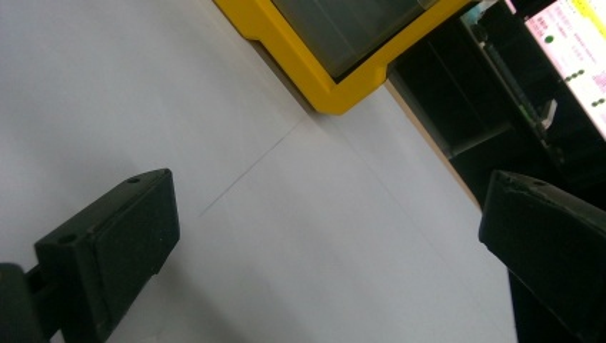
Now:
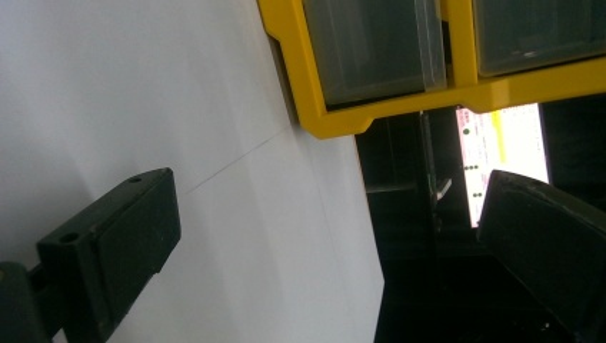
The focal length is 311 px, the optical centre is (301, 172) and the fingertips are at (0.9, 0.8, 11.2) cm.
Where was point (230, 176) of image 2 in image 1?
[249, 185]
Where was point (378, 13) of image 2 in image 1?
out of view
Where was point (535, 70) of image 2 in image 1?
out of view
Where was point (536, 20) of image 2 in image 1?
out of view
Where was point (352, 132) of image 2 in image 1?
[369, 91]
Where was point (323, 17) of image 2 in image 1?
out of view
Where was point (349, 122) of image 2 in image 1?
[360, 82]
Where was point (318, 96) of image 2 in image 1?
[319, 73]
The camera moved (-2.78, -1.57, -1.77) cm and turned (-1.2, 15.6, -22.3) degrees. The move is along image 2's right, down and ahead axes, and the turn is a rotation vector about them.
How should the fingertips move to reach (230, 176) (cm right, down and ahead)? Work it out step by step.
Same point in image 1: (249, 185)
Lens distortion: small
With the camera's turn undone = (249, 185) rotated by (1.2, -15.6, 22.3) degrees = (158, 140)
Shift in x = 158 − 230 = -72 px
Pixels from centre = 158 − 301 = -143 px
Depth = (focal length × move right − pixels from centre × move ahead) ÷ shift = (311 × (-2.78) − (-143) × (-1.77)) ÷ (-72) = (-864.58 − 253.11) ÷ (-72) = -1117.69 ÷ (-72) = 15.5 cm
Right of the camera = (x − centre x) × depth ÷ focal length = (230 − 301) × 15.5 ÷ 311 = -3.5 cm
Down from the camera = (y − centre y) × depth ÷ focal length = (176 − 172) × 15.5 ÷ 311 = 0.2 cm
From the fingertips = (right, down, depth) − fingertips = (-3.5, 0.2, 15.5) − (0.9, 0.8, 11.2) = (-4.4, -0.6, 4.3) cm
If I closed now, would that point be between the fingertips? no
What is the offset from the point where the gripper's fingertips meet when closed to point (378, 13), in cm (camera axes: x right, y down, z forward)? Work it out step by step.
Same point in image 1: out of view, so can't triangulate
Estimated depth ≈ 18.6 cm
Right of the camera = (x − centre x) × depth ÷ focal length = (378 − 301) × 18.6 ÷ 311 = 4.6 cm
Down from the camera = (y − centre y) × depth ÷ focal length = (13 − 172) × 18.6 ÷ 311 = -9.5 cm
From the fingertips = (right, down, depth) − fingertips = (4.6, -9.5, 18.6) − (0.9, 0.8, 11.2) = (3.7, -10.3, 7.4) cm
If I closed now, would that point be between the fingertips? no
